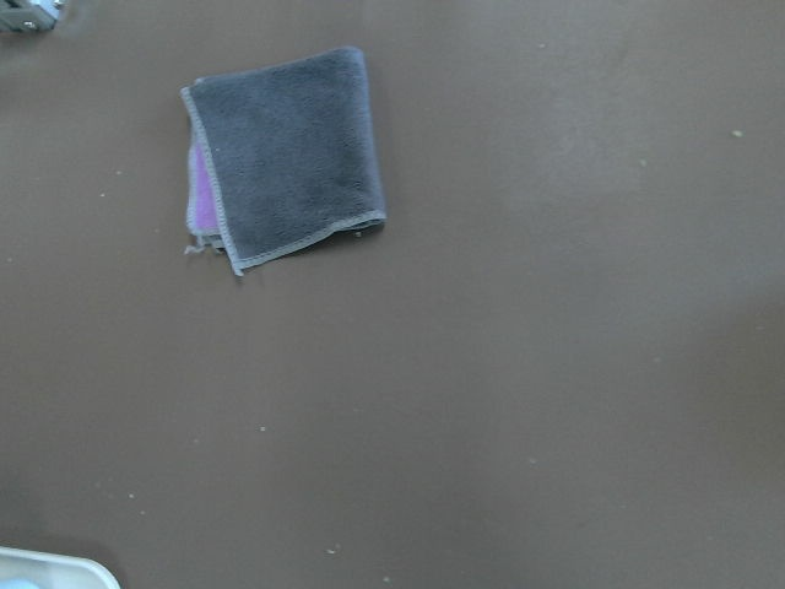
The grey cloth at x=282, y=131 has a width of 11.1 centimetres.
